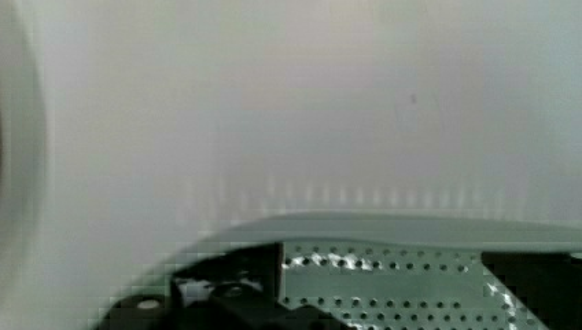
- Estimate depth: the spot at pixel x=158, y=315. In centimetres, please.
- 9.3 centimetres
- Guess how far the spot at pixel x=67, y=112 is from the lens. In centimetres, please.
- 19.8 centimetres
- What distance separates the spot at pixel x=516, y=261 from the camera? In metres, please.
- 0.146 metres
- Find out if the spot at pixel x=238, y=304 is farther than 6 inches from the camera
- no
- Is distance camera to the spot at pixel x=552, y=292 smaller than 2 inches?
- no
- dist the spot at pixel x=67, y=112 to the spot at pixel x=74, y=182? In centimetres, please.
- 3.3 centimetres
